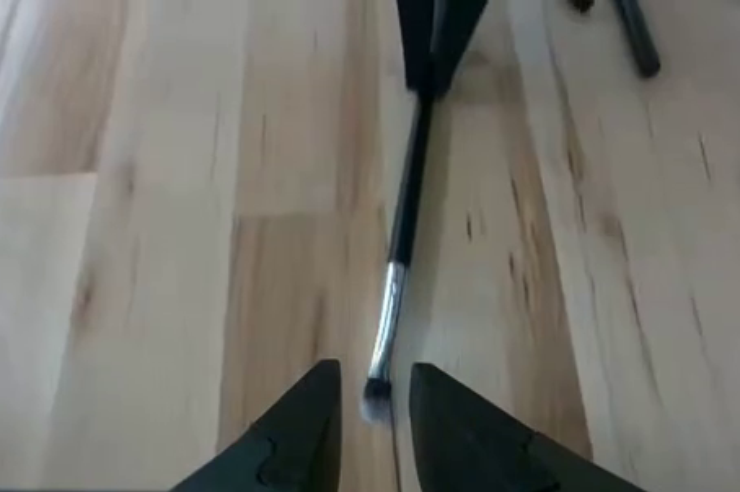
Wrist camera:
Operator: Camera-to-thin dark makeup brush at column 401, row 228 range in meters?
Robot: 0.144
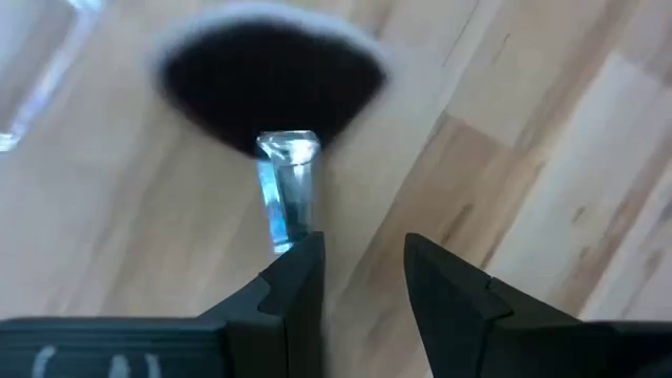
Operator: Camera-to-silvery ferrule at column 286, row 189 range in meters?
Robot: 0.110
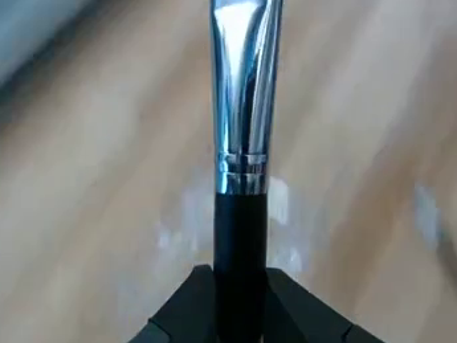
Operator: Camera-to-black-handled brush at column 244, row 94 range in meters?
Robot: 0.090
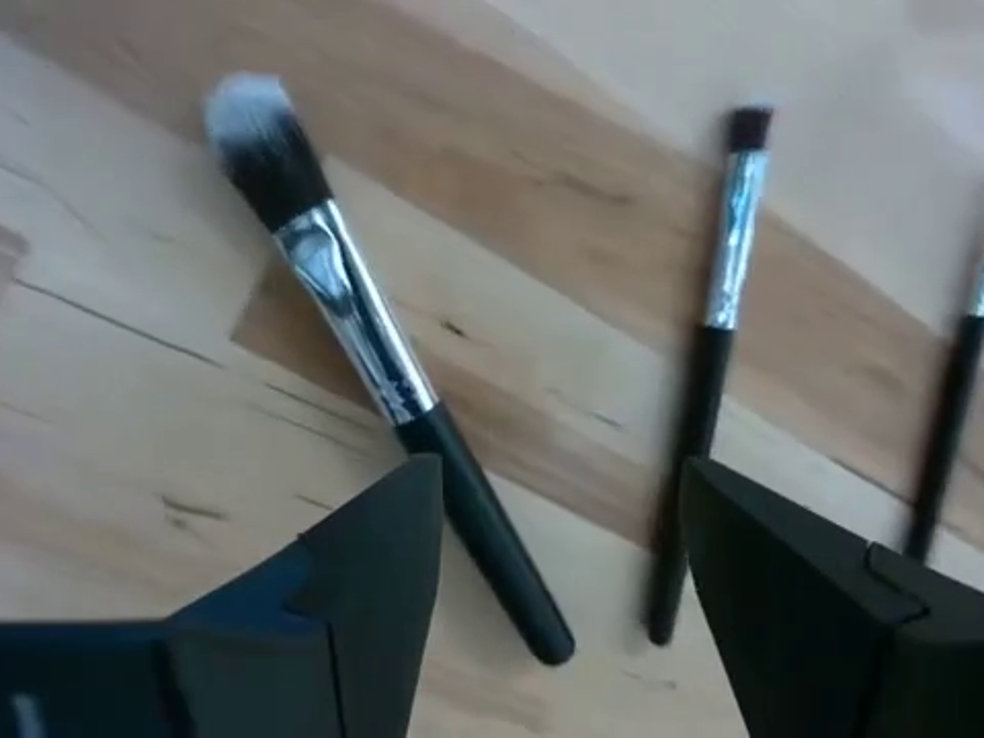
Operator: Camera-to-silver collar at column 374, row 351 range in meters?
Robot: 0.140
